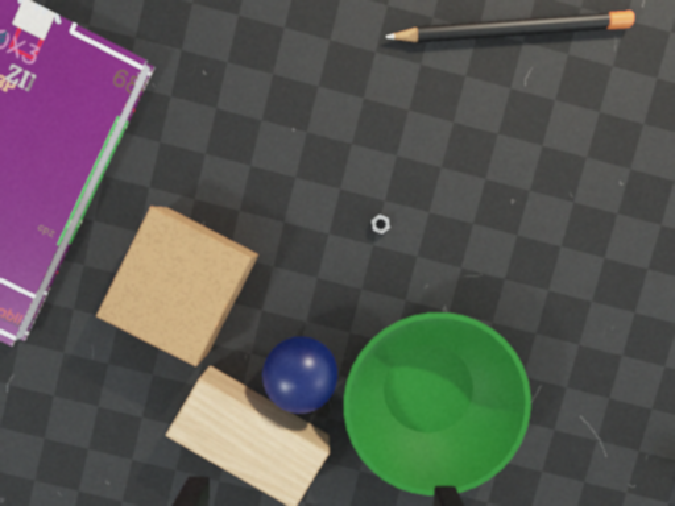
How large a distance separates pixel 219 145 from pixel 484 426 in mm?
230

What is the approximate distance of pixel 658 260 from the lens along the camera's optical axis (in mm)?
310

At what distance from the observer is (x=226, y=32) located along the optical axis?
298mm

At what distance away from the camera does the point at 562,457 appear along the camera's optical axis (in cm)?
31.7

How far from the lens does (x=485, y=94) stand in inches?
11.89

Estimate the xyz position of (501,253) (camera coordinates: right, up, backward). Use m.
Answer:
(0.100, 0.000, -0.308)

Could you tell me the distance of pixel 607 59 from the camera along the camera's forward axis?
0.989ft

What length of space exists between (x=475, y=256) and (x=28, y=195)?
0.865ft

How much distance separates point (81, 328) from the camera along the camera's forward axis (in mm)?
309

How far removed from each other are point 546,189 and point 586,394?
13.0 cm

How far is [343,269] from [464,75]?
5.36 inches

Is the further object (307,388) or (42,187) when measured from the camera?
(42,187)

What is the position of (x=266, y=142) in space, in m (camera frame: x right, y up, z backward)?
(-0.042, 0.066, -0.303)

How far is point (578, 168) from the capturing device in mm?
305

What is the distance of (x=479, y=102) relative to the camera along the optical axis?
0.30 meters

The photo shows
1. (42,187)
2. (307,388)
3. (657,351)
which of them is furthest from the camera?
(657,351)
